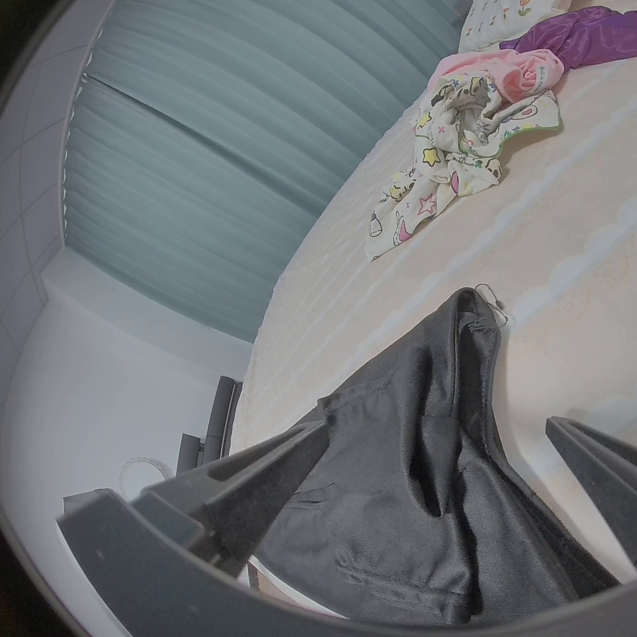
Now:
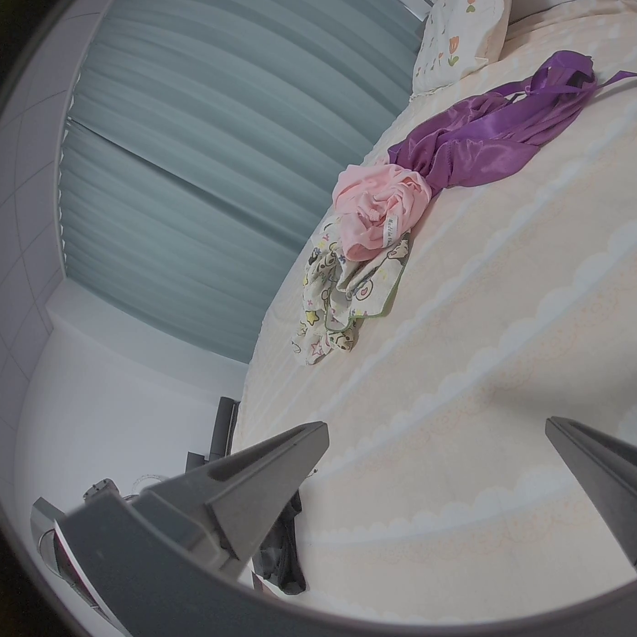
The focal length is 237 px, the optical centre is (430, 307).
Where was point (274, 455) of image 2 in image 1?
on the gripper
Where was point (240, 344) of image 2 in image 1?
[244, 321]
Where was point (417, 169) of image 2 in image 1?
[548, 49]
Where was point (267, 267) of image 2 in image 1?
[281, 234]
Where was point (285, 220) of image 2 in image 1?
[305, 182]
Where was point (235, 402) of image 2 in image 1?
[237, 382]
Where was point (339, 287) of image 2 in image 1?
[484, 116]
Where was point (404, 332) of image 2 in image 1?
[604, 130]
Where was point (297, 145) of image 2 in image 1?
[327, 103]
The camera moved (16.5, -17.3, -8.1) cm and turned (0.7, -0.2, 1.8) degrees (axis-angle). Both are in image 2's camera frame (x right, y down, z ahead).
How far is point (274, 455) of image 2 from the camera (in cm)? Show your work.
In image 1: it moves with the camera, so can't triangulate
Estimated depth: about 5.7 cm
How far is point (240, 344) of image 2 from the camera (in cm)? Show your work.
In image 1: (244, 321)
Lens distortion: too large to triangulate
Estimated depth: about 206.1 cm
